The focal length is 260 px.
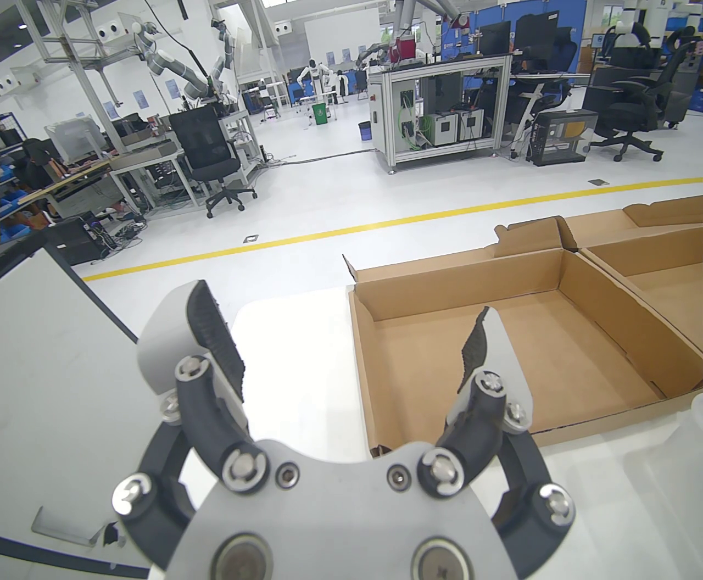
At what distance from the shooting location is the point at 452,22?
246.0cm

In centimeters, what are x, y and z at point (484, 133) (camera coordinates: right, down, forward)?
(162.7, -183.2, 290.8)

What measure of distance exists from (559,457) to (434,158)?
11.367 feet

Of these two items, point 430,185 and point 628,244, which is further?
point 430,185

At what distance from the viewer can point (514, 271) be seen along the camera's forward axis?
0.379 metres

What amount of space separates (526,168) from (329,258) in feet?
7.391

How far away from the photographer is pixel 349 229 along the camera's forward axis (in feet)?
7.218

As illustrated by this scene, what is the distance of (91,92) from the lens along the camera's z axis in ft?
10.176

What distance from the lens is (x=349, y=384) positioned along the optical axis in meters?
0.349

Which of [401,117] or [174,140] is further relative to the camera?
[174,140]

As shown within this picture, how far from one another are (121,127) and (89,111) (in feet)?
1.492

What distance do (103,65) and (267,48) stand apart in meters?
3.406

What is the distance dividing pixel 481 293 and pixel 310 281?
143.8 centimetres

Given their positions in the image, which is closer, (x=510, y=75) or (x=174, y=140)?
(x=510, y=75)

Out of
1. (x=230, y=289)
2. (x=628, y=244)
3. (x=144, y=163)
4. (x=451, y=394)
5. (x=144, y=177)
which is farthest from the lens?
(x=144, y=177)

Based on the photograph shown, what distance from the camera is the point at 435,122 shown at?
2.707 meters

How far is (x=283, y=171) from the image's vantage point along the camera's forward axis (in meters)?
3.807

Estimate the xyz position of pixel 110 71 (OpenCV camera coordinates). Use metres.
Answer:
(-3.637, -3.495, 3.691)

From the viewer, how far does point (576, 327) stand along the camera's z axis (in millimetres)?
333

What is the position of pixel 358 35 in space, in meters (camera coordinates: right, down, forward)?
(0.340, -5.226, 5.028)

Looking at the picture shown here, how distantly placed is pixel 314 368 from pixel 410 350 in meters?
0.137

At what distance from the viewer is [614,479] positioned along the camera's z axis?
0.676 ft

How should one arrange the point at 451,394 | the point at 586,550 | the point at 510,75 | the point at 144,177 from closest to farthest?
the point at 586,550
the point at 451,394
the point at 510,75
the point at 144,177
